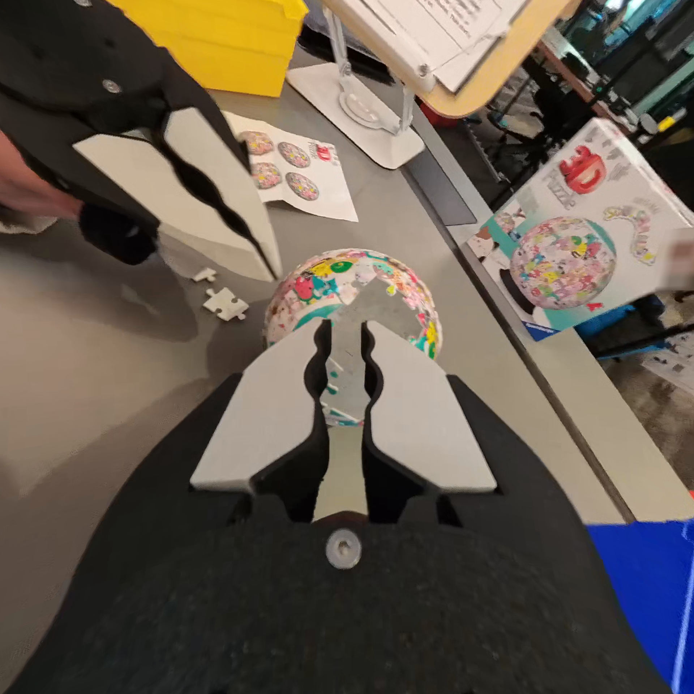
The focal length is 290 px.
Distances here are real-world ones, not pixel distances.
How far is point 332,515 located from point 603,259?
41.3 cm

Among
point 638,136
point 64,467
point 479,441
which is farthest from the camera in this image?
point 638,136

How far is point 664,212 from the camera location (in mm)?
297

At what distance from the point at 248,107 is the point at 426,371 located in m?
0.472

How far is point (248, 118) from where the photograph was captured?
1.256ft

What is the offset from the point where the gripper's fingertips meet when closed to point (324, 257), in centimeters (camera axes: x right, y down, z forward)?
(-1.4, -4.7, 4.4)

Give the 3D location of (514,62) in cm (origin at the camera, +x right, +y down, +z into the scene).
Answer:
(18.9, -32.1, 32.9)

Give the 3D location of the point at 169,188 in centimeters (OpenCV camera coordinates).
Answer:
(-8.2, -7.3, 13.5)

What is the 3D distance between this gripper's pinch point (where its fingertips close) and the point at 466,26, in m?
0.416

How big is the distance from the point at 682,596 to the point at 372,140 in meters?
0.615

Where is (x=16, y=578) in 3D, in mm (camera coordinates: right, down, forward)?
(-176, 123, 155)

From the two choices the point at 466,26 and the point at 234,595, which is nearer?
the point at 234,595

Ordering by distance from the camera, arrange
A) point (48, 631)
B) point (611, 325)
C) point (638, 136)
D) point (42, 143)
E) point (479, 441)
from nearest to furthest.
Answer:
point (48, 631), point (479, 441), point (42, 143), point (638, 136), point (611, 325)

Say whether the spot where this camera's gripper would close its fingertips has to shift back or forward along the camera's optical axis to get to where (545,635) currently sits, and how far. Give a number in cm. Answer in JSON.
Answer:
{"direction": "back", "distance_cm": 10.2}

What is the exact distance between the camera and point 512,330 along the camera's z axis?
427mm

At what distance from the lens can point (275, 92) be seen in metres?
0.414

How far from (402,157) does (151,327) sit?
476mm

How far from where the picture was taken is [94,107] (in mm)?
124

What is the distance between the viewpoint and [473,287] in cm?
43.0

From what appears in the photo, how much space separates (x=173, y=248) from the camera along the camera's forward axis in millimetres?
141

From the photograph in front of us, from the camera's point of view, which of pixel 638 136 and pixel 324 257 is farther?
pixel 638 136

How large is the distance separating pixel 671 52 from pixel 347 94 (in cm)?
155.3

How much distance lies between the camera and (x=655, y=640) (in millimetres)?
193

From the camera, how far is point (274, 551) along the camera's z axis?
49 mm

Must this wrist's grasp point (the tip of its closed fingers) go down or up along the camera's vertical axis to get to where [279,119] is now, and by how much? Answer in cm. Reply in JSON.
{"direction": "up", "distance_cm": 30.8}

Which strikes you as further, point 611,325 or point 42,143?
point 611,325

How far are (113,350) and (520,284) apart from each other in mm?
488
